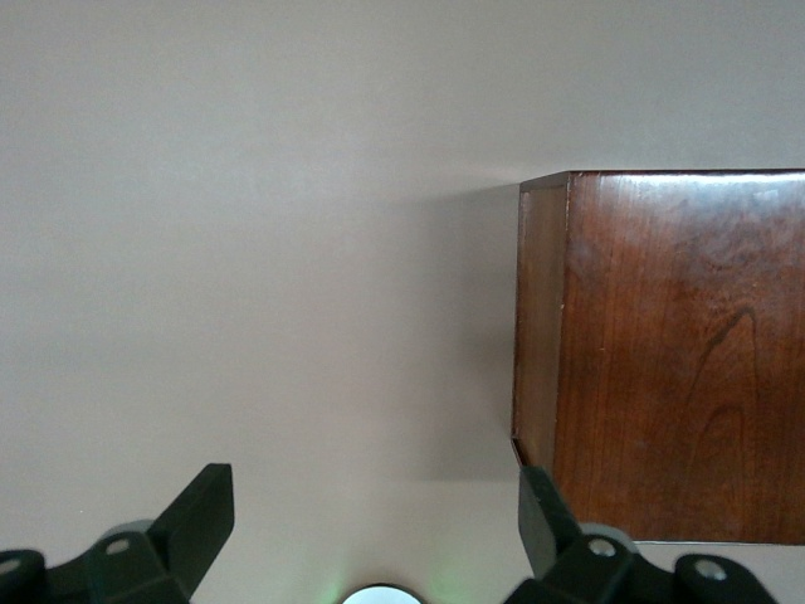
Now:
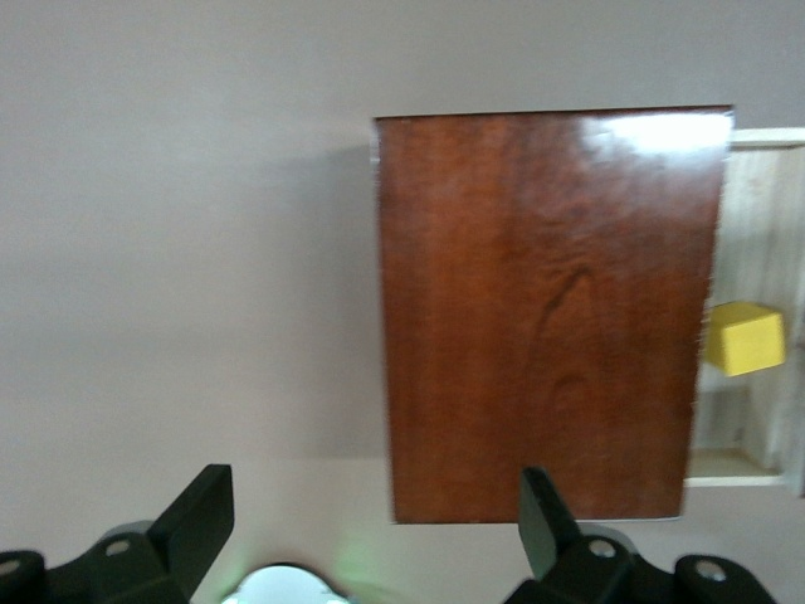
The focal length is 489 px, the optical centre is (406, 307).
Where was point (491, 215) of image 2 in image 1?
[667, 259]
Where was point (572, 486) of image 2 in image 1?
[721, 509]
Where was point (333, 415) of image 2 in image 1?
[444, 439]
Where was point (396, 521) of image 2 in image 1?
hidden
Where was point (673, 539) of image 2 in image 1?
[766, 568]
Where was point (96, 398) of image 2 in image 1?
[213, 416]
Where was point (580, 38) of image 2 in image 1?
[699, 96]
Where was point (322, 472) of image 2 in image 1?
[428, 494]
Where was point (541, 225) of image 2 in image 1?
[711, 269]
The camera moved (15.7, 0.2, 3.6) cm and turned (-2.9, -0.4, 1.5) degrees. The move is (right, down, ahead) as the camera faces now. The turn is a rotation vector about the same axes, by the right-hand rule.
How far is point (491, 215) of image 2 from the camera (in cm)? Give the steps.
Same point in image 1: (667, 259)
Lens distortion: small
With the camera's turn undone = (667, 259) rotated by (2.9, 0.4, -1.5) degrees = (671, 227)
Parallax in x = 671 - 491 = 180 px
Pixels from centre = 671 - 406 = 265 px
Depth = (focal length · move right - pixels from centre · move ahead) / parallax = (489 · 15.7 - 265 · 3.6) / 180 = (7677.3 - 954) / 180 = 6723.3 / 180 = 37.4 cm
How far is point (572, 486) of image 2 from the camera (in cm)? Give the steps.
Same point in image 1: (721, 509)
Lens distortion: small
With the camera's turn undone = (721, 509) rotated by (2.9, 0.4, -1.5) degrees = (725, 473)
Parallax in x = 725 - 572 = 153 px
Pixels from centre = 725 - 406 = 319 px
Depth = (focal length · move right - pixels from centre · move ahead) / parallax = (489 · 15.7 - 319 · 3.6) / 153 = (7677.3 - 1148.4) / 153 = 6528.9 / 153 = 42.7 cm
